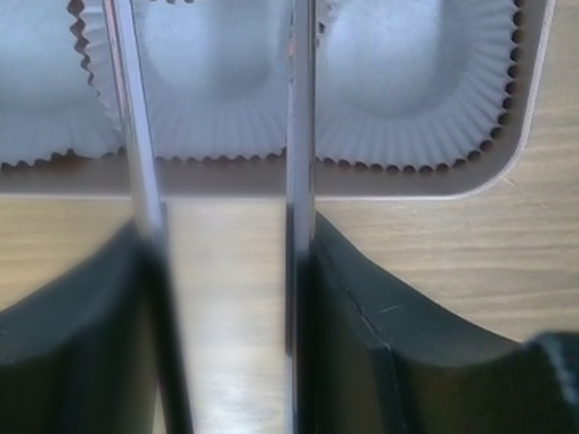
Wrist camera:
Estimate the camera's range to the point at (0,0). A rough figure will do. About 197 millimeters.
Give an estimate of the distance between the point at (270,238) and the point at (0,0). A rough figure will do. About 136 millimeters.
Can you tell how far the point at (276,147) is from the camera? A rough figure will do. About 206 millimeters.
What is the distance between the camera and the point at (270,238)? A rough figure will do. About 260 millimeters.
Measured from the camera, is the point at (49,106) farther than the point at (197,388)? No.
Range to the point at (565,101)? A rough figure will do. About 230 millimeters.
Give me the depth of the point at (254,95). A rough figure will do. About 213 millimeters.
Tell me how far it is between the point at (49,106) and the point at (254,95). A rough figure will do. About 74 millimeters.
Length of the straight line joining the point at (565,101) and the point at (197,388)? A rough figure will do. About 204 millimeters.
